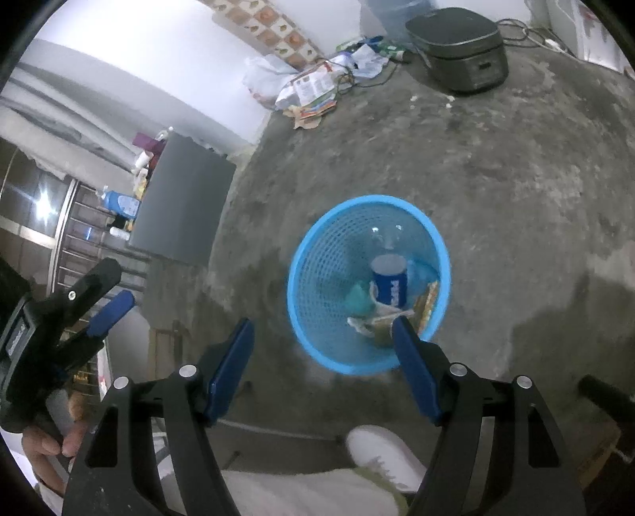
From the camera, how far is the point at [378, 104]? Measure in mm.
671 mm
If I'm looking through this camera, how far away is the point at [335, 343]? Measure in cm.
37.0 cm
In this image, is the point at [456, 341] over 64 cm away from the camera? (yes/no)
no
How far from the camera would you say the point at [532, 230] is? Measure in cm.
35.2 cm
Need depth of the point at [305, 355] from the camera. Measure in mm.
611 mm
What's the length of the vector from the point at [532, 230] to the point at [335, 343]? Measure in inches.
17.4 in
